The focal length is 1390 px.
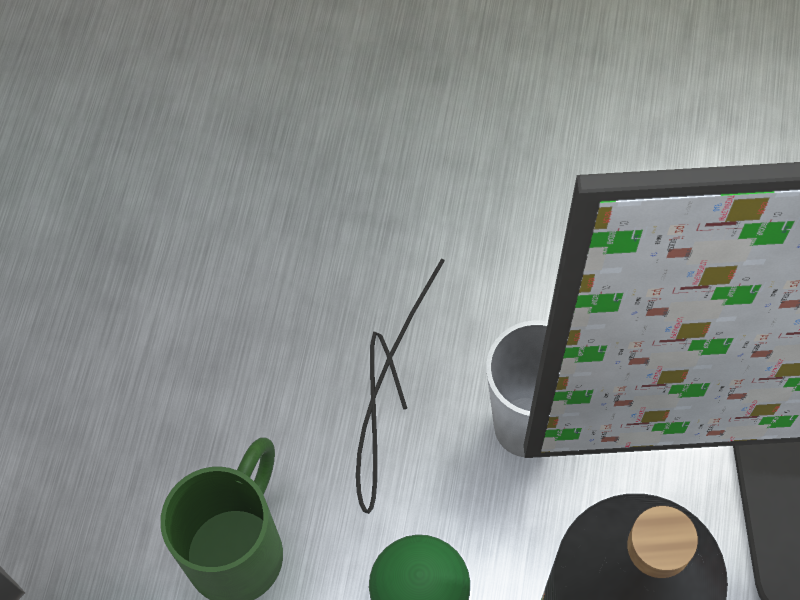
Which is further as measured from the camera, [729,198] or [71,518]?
[71,518]

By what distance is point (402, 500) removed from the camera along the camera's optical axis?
0.968 meters

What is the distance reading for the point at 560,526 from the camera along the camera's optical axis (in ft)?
3.143

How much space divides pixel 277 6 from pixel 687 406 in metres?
0.547

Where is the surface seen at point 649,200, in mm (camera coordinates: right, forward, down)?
(97, 538, -39)

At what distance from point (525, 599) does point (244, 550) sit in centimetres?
19.4

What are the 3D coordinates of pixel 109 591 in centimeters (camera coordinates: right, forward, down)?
(-19.8, 94.6, 19.8)

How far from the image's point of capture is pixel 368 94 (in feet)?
3.622

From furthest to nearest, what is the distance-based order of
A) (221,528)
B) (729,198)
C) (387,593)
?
(221,528), (387,593), (729,198)

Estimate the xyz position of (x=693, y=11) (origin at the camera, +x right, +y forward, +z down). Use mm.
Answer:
(239, 1130, -235)

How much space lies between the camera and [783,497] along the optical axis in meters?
0.953

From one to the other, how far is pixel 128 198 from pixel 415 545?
0.367 metres

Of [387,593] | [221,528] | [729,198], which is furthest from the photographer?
[221,528]

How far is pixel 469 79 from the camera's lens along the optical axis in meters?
1.108

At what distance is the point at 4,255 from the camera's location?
1.052 m

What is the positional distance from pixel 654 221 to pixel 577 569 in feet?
0.710

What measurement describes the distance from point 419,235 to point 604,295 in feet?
1.452

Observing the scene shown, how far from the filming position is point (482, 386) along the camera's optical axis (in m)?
1.001

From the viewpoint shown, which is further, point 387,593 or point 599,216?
point 387,593

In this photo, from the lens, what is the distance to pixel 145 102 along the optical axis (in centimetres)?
110.5

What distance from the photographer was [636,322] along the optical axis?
0.649 meters

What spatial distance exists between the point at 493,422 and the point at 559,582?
0.272 metres
